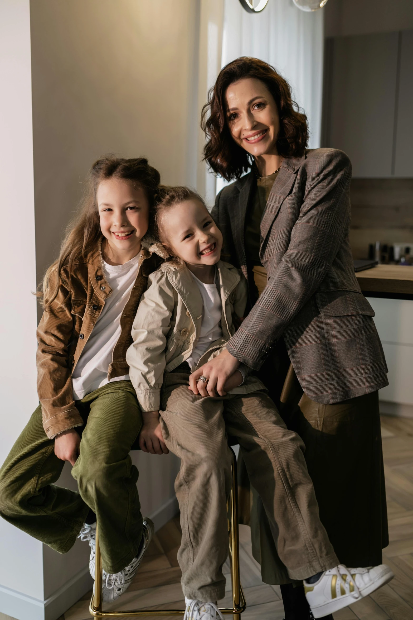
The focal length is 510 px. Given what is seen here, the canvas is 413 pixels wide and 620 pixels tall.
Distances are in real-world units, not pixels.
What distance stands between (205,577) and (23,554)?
0.83 meters

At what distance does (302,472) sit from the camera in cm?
118

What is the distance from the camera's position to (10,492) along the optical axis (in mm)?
1308

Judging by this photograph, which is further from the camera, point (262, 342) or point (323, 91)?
point (323, 91)

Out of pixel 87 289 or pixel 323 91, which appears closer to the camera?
pixel 87 289

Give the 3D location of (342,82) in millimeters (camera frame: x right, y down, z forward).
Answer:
(1089, -1820, 4105)

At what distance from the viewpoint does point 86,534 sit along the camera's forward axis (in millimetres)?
1527

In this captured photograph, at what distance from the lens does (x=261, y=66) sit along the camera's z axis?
1.46 meters

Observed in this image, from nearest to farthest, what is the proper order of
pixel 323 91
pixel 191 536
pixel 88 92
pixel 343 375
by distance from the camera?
pixel 191 536 → pixel 343 375 → pixel 88 92 → pixel 323 91

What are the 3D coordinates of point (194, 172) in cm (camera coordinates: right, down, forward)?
(-5, -60, 223)

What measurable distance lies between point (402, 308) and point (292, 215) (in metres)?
2.16

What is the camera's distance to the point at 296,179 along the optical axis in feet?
4.60

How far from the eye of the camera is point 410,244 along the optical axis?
425 cm

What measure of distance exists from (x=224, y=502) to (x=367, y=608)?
3.13 ft

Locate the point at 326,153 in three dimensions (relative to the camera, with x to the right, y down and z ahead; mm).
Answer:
(326, -424, 1388)

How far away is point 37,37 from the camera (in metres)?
1.40

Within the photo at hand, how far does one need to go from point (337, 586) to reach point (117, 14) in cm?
180

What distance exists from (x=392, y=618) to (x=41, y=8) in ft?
6.98

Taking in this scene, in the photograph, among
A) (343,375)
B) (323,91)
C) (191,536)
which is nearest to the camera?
(191,536)

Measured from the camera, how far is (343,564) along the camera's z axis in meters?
1.21

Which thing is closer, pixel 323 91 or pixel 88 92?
pixel 88 92

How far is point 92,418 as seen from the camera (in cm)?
130

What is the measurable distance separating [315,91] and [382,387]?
2924mm
